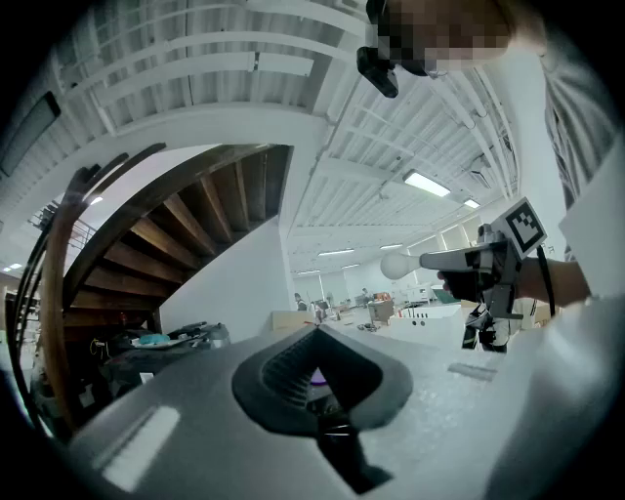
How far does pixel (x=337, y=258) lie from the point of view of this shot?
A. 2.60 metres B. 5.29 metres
B
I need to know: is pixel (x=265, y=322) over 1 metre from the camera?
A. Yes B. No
A
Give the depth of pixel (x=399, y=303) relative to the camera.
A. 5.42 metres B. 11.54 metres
A
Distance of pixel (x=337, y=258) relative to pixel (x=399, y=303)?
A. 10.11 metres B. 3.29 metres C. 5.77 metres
B
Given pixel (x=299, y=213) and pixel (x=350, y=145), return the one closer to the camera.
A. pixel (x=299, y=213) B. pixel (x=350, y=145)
B
